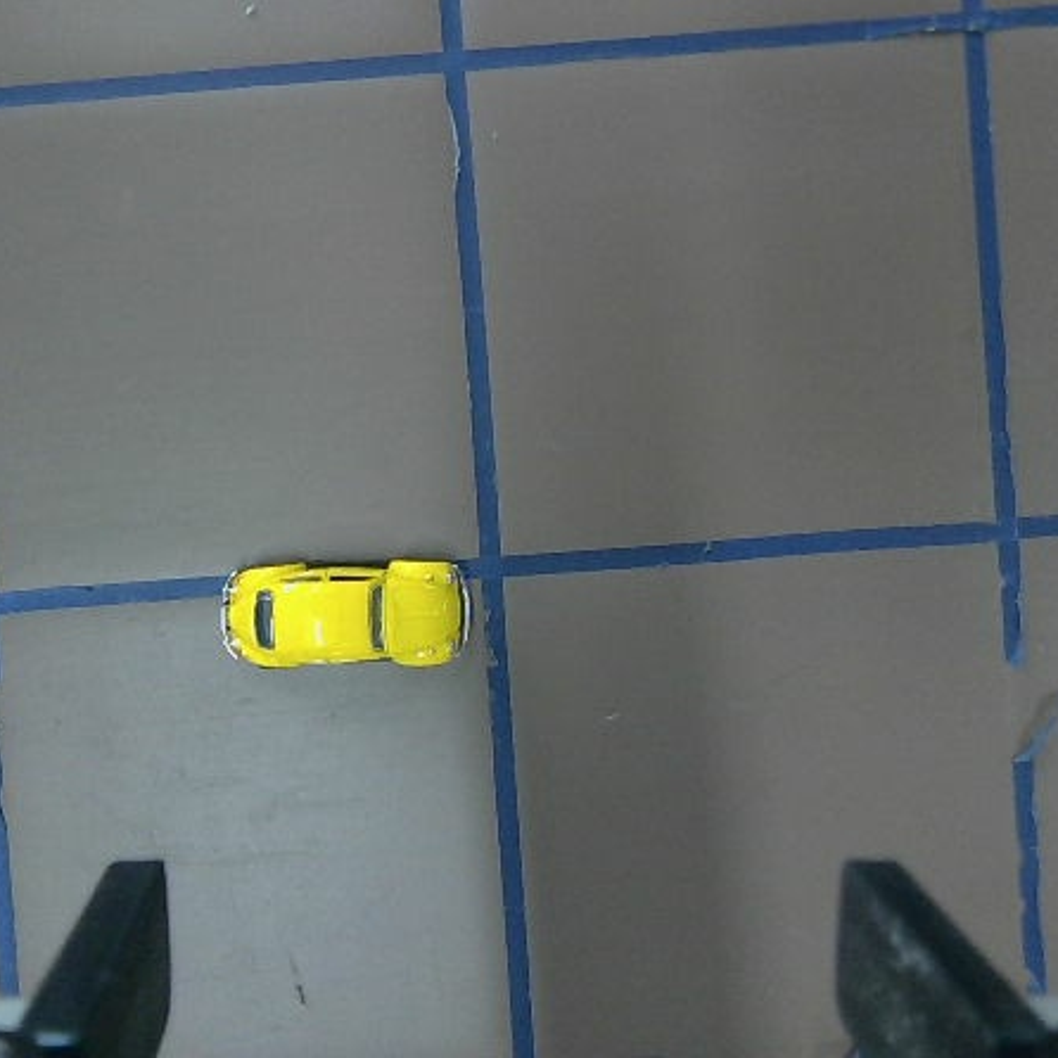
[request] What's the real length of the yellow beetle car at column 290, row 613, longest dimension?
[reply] I'd say 0.113 meters.
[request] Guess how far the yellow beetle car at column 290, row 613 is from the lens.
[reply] Close to 0.477 meters.
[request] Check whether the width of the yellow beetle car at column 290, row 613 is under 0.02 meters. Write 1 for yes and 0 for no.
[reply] 0
